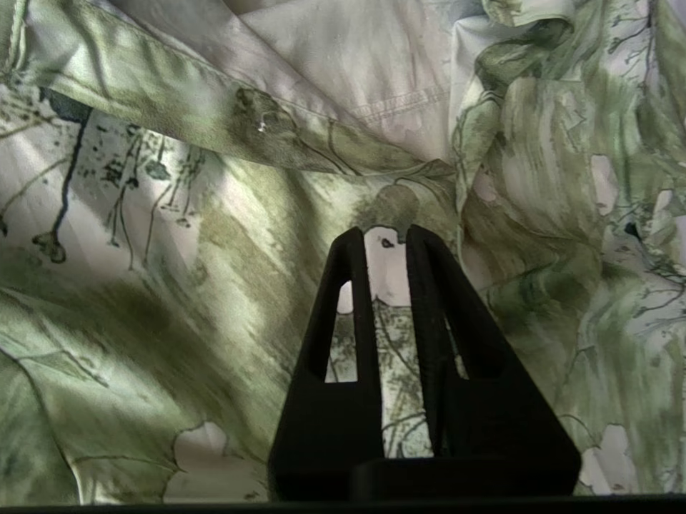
Question: Can you tell how far the surface at (86, 115) is from the camera? Roughly is fine.
Answer: The distance from the camera to the surface at (86, 115) is 16 cm.

Question: Estimate how far from the lens the shirt near (101, 214) is. Roughly is fine.
Answer: In this image, the depth of the shirt near (101, 214) is roughly 16 cm.

Question: Tell me the distance from the viewpoint to the surface at (618, 156). Roughly is fine.
Answer: Along the camera's viewing axis, the surface at (618, 156) is 33 cm out.

Question: From where this photo was taken, how far away is the surface at (577, 170)? Roughly is fine.
Answer: The camera depth at the surface at (577, 170) is 31 cm.

Question: The surface at (43, 220) vs the surface at (392, 63), which is nearer the lens?
Answer: Checking the surface at (43, 220) against the surface at (392, 63), the one with less depth is the surface at (43, 220).

Question: From where this photo was taken, how far away is the surface at (161, 407)? Roughly is fine.
Answer: From the lens, the surface at (161, 407) is about 16 cm away.

Question: Camera distance of the surface at (151, 101)? Roughly is fine.
Answer: Measured from the camera, the surface at (151, 101) is 15 cm away.

